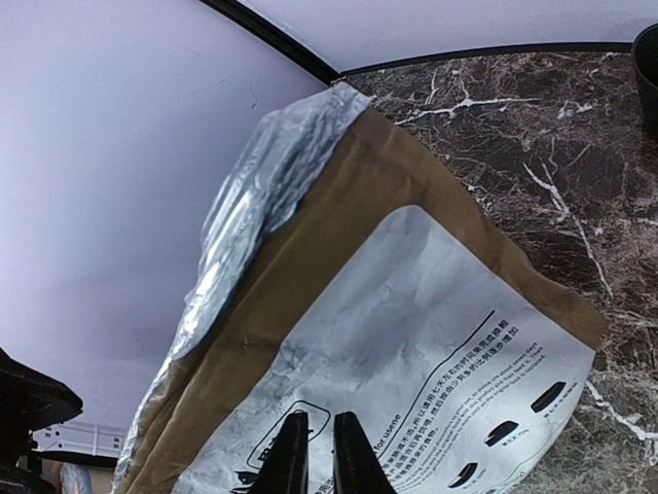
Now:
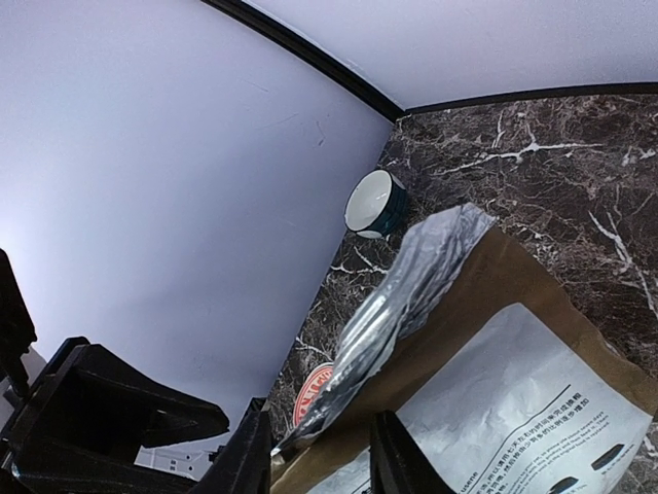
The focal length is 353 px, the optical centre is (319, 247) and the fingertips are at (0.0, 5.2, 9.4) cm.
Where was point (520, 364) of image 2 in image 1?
[433, 286]
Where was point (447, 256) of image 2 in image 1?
[314, 135]
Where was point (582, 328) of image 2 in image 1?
[502, 246]
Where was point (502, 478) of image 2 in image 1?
[430, 422]
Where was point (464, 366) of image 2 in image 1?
[362, 283]
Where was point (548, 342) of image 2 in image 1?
[462, 259]
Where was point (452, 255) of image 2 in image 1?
[321, 135]
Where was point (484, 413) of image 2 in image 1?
[399, 345]
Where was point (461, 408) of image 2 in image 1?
[367, 335]
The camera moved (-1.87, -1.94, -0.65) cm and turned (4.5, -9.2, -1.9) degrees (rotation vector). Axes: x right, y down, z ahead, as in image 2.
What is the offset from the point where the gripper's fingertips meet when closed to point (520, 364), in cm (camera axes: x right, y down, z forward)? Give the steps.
Match in image 1: (433, 286)
Lens distortion: too large to triangulate
Depth: about 10.6 cm
Right of the camera: about 7.1 cm
Down from the camera: about 4.1 cm
Offset = (right, down, depth) - fingertips = (7.1, 4.1, 10.6) - (0.0, 5.2, 9.4) = (7.1, -1.1, 1.2) cm
Is that point where the fingertips would close? no
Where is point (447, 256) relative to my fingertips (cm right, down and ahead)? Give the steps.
Match in image 1: (314, 135)
Lens distortion: small
Corrected for the turn = (314, 135) rotated by (-4.5, 9.2, 1.9) degrees = (374, 165)
Parallax in y = 165 - 256 = -91 px
Pixels from centre = 165 - 247 = -82 px
Depth = (focal length * move down - pixels from centre * move ahead) / parallax = (353 * (-1.94) - (-82) * (-0.65)) / (-91) = (-684.82 - 53.3) / (-91) = -738.12 / (-91) = 8.1 cm
Right of the camera: about 3.1 cm
Down from the camera: about 0.2 cm
Offset = (right, down, depth) - fingertips = (3.1, 0.2, 8.1) - (0.0, 5.2, 9.4) = (3.1, -5.0, -1.3) cm
Is that point where the fingertips would close? no
